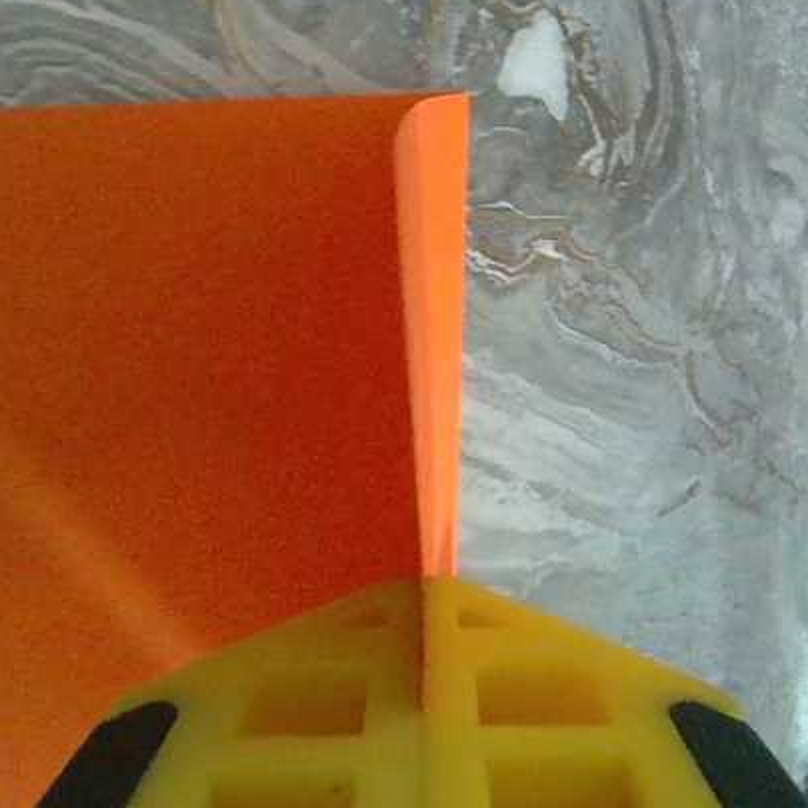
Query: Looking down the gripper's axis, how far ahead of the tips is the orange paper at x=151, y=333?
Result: ~0.7 inches
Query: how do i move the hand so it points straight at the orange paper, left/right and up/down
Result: 1.3 inches to the left, 1.2 inches up
